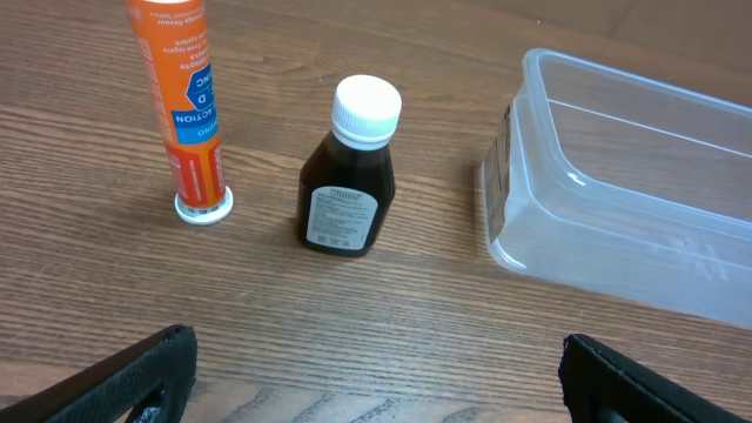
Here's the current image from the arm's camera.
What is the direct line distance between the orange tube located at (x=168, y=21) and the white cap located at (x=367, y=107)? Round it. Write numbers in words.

eight centimetres

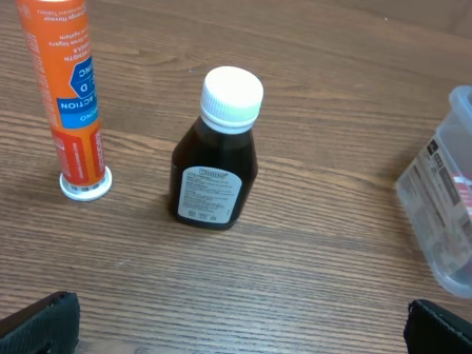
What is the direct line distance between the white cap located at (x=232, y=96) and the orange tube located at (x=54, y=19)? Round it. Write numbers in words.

eight centimetres

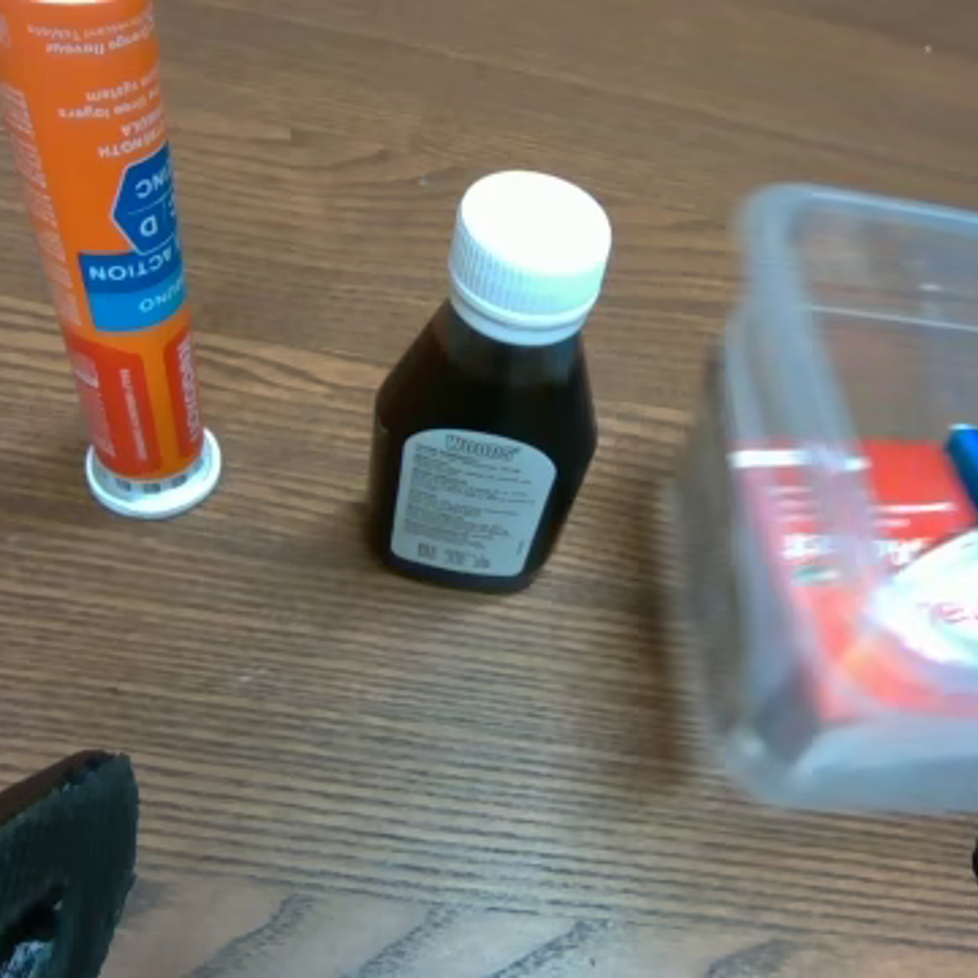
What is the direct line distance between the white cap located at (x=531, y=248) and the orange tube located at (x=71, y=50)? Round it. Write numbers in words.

eight centimetres

